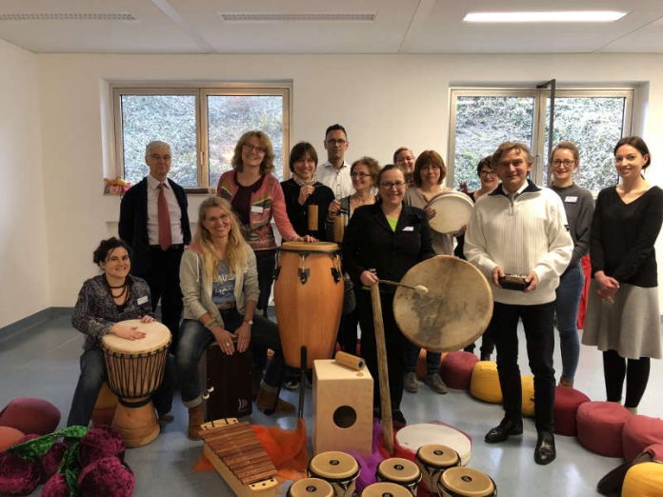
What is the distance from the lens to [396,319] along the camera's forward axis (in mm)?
2303

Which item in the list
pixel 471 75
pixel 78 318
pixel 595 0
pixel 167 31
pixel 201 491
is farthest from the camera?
pixel 471 75

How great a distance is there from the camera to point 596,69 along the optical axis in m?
4.72

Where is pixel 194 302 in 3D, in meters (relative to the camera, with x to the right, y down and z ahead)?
(-0.73, 0.29, 2.71)

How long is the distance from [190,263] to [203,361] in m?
0.55

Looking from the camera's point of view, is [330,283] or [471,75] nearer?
[330,283]

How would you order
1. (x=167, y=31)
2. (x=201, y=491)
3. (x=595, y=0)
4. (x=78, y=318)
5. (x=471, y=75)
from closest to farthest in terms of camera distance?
(x=201, y=491)
(x=78, y=318)
(x=595, y=0)
(x=167, y=31)
(x=471, y=75)

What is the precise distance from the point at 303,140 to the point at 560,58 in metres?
2.50

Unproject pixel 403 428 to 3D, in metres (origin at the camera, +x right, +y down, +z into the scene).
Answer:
(0.35, 0.89, 2.51)

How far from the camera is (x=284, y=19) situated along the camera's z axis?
375cm

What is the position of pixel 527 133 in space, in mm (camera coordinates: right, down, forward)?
(1966, -1153, 5117)

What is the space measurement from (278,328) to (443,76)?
10.5 ft

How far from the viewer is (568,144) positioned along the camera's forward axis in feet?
9.23

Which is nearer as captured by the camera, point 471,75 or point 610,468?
point 610,468

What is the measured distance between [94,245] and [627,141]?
15.0 feet

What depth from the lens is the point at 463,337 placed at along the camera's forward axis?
2148 mm

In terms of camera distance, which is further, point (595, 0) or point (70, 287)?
point (70, 287)

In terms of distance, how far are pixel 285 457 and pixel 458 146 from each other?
3.72m

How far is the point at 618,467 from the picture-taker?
2.14 meters

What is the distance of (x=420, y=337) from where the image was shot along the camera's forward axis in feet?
7.37

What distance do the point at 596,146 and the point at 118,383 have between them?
488 centimetres

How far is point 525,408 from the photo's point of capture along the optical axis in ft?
9.31

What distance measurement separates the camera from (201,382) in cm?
293
